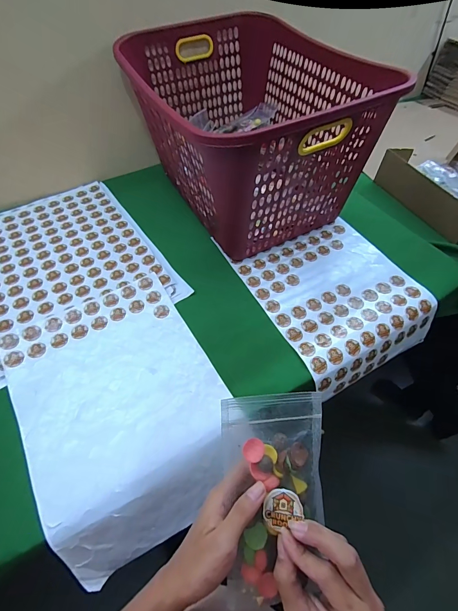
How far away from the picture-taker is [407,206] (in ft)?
2.80

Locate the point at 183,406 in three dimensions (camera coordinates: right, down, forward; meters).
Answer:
(-0.078, 0.175, 0.523)

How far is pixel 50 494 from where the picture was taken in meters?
0.45

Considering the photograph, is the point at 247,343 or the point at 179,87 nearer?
the point at 247,343

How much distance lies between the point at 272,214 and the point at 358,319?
0.27 metres

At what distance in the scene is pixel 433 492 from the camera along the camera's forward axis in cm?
125.3

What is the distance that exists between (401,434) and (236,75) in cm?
148.6

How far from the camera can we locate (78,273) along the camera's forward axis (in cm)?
69.4

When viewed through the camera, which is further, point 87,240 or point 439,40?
point 439,40

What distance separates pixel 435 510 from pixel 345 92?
61.12 inches

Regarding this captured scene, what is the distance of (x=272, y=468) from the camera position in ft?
0.88

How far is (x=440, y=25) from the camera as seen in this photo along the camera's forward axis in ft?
3.71

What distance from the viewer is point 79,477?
458 mm

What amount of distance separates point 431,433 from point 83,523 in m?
1.32

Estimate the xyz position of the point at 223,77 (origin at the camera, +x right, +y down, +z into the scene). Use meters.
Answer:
(-0.016, -0.647, 0.863)

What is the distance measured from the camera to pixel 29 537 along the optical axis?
425 mm

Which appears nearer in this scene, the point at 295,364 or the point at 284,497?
the point at 284,497

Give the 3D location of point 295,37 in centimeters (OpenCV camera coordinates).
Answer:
(16.4, -65.7, 74.6)

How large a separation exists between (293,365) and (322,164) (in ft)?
1.26

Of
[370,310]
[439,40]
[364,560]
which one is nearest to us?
[370,310]

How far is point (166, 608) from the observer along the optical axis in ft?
0.76

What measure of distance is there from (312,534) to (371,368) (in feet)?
1.48

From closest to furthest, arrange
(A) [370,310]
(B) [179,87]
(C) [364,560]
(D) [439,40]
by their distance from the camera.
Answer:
(A) [370,310]
(B) [179,87]
(D) [439,40]
(C) [364,560]
